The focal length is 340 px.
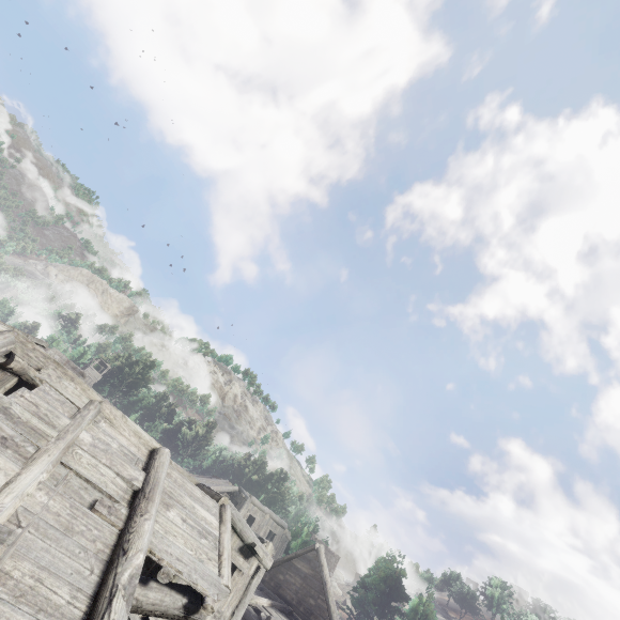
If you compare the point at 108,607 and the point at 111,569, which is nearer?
the point at 108,607

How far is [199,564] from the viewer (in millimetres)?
7194

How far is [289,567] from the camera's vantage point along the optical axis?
18.6m

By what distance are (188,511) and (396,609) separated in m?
40.7

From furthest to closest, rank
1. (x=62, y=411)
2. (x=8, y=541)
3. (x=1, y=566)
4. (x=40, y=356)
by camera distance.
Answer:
(x=40, y=356), (x=62, y=411), (x=8, y=541), (x=1, y=566)

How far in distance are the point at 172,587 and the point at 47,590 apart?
2.97m

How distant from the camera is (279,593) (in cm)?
1770

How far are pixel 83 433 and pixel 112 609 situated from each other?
3.80 m

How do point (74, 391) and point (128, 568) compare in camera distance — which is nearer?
point (128, 568)

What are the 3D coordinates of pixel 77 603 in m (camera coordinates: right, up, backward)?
(-3.28, -4.16, -4.74)

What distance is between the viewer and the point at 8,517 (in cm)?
491

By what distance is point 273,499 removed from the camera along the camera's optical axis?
77.7 m

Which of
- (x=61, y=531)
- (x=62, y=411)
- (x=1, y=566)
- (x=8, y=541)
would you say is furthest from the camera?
(x=62, y=411)

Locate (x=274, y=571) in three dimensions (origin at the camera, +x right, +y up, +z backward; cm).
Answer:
(-205, -1504, -1913)

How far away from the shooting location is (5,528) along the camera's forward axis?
4.65m

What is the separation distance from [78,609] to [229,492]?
27999 mm

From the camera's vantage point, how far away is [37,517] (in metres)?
5.26

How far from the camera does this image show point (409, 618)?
1116 inches

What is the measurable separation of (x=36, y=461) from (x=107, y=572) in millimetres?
2260

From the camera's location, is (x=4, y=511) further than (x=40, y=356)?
No

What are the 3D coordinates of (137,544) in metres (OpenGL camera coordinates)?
(-3.03, -4.14, -5.92)

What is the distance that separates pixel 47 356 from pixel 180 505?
15.9 feet

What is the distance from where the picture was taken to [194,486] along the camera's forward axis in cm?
932
